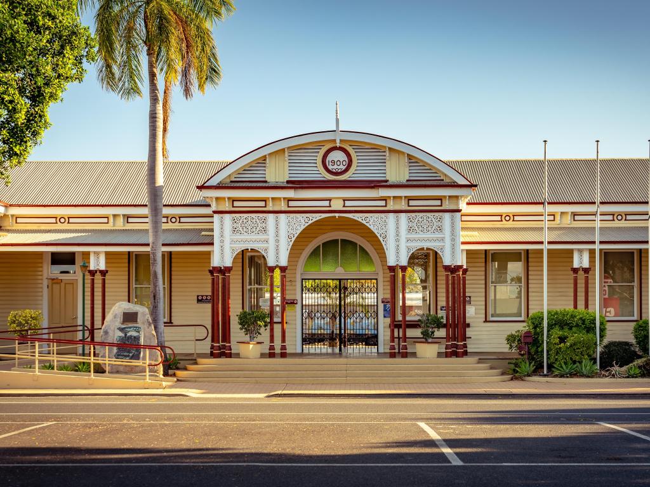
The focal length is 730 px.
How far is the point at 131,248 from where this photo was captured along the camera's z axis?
21266 millimetres

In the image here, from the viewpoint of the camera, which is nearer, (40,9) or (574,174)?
(40,9)

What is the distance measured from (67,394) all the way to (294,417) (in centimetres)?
652

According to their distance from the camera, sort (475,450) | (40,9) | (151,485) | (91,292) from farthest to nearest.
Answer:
(91,292), (40,9), (475,450), (151,485)

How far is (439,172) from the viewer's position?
20234 mm

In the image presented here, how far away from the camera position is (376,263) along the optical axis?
22.4 m

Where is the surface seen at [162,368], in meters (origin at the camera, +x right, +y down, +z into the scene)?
(-4.12, 3.17, 18.36)

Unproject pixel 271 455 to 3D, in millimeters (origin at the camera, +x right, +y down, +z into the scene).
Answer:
(-744, 2946, 10070)

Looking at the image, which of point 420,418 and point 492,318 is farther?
point 492,318

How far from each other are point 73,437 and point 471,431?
633 centimetres

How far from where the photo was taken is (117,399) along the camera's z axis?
16047 mm

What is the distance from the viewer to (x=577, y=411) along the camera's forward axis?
46.4ft

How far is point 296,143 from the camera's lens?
20.1 metres

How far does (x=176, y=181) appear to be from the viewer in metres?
25.4

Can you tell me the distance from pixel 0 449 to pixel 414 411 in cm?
730

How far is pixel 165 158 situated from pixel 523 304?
12.2 m

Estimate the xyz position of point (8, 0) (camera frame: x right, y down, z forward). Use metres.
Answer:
(-7.32, -5.63, 16.78)

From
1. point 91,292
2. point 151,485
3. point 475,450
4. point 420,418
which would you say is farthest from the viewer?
point 91,292

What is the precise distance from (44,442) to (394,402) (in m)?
7.35

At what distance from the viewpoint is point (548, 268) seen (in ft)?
74.9

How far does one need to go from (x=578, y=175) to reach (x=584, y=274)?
17.7 ft

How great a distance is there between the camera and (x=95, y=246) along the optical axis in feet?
69.7

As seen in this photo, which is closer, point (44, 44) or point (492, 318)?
point (44, 44)
